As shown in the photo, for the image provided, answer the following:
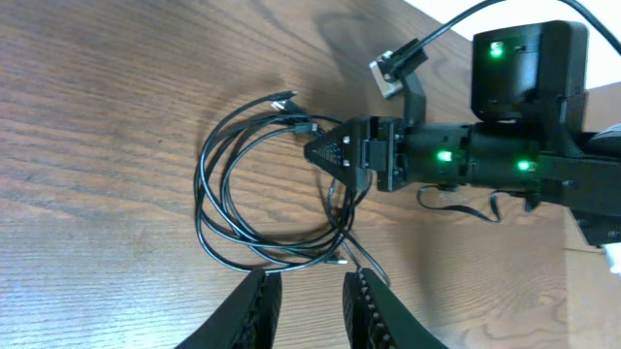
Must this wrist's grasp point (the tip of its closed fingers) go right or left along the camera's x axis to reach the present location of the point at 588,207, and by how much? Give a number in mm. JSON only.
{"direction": "right", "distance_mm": 174}

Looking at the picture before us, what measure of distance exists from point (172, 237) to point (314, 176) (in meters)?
0.170

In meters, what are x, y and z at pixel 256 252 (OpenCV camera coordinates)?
(-0.059, 0.081, 0.330)

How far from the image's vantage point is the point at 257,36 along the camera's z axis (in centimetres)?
34.8

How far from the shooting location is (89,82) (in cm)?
25.8

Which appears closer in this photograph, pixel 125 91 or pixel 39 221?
pixel 39 221

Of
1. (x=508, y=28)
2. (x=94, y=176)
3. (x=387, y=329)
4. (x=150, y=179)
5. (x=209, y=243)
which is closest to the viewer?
(x=387, y=329)

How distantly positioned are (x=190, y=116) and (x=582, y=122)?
32.6 cm

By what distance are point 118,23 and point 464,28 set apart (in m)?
0.556

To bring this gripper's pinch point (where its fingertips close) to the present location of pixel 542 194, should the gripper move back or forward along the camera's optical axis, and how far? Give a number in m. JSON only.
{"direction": "forward", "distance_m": 0.125}

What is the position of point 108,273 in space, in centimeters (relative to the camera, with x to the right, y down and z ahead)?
(-16.9, 8.2, 25.8)

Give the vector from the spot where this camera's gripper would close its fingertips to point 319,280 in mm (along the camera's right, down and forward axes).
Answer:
(9, 92, 280)

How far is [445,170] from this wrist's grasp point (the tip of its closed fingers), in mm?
209

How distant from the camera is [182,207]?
0.294m

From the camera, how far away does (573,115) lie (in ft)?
0.712

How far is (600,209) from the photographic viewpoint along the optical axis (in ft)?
0.626

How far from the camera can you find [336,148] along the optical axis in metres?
0.301

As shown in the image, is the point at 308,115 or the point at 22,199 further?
the point at 308,115

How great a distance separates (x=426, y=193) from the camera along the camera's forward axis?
50.0 centimetres

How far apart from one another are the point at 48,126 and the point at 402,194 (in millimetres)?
411

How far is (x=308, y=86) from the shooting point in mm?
382

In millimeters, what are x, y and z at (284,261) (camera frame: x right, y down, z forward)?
(-31, 94, 345)

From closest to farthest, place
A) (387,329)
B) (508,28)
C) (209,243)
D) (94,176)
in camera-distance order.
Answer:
1. (387,329)
2. (508,28)
3. (94,176)
4. (209,243)

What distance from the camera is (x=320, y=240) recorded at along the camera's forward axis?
0.378 meters

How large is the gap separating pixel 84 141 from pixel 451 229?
51.7 centimetres

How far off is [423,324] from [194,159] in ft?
1.349

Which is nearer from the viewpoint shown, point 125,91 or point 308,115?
point 125,91
